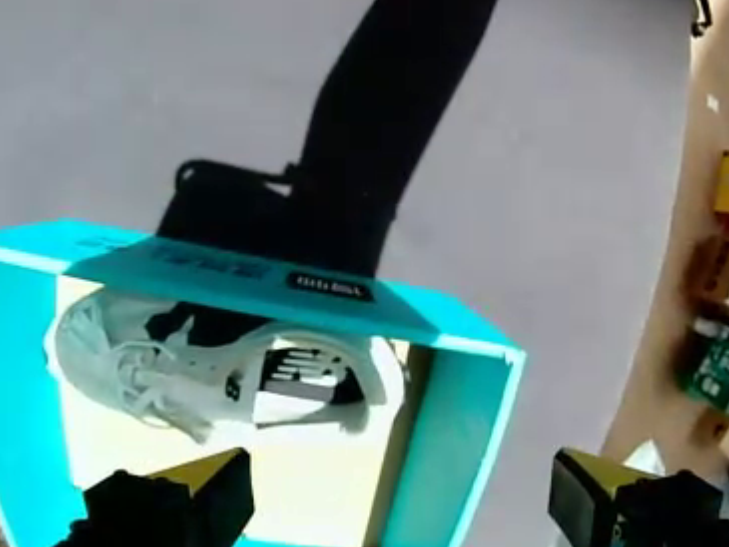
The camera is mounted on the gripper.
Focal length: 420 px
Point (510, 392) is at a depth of 22.3 cm.
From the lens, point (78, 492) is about 33.9 cm away.
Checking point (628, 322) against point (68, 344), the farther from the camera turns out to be point (628, 322).
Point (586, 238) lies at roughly 36.1 cm from the camera.
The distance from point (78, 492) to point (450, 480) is 39.5 cm.
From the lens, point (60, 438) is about 33.0 cm away.
